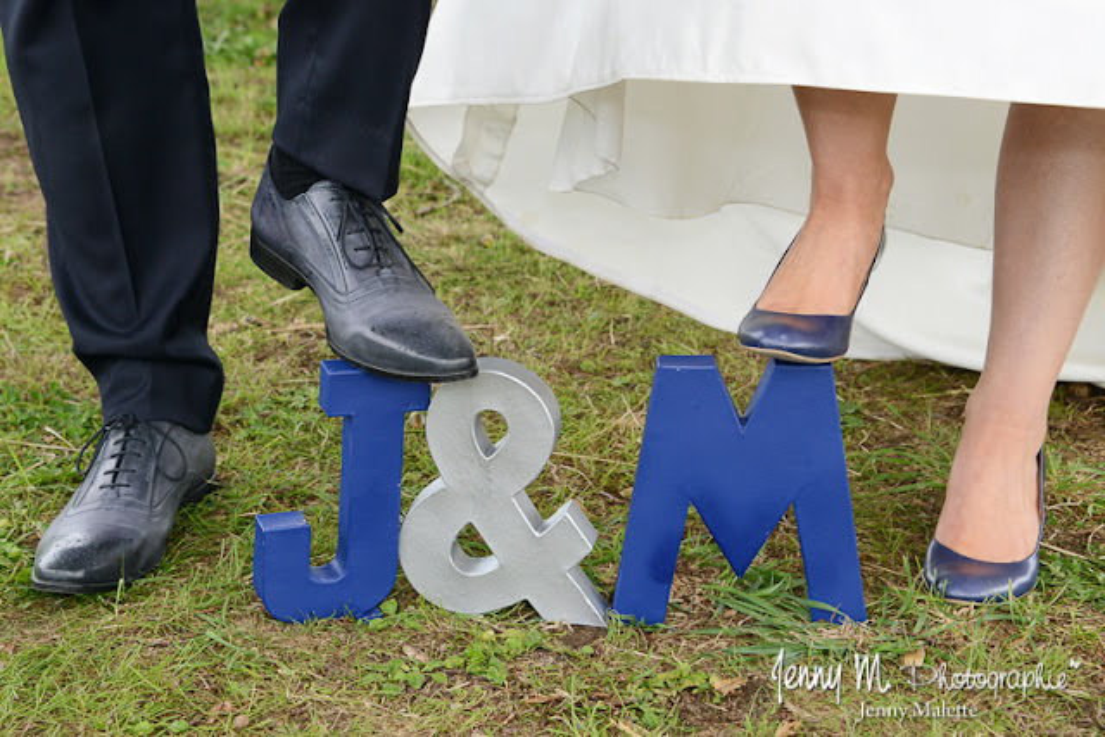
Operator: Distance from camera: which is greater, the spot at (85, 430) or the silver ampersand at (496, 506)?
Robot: spot at (85, 430)
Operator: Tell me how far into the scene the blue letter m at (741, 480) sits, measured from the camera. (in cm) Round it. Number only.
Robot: 132
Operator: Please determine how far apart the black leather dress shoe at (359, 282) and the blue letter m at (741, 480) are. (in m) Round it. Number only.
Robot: 0.32
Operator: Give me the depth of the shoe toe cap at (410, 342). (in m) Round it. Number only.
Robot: 1.30
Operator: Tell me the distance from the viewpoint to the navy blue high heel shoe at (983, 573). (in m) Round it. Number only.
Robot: 1.35
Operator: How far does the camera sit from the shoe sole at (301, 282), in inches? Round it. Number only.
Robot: 55
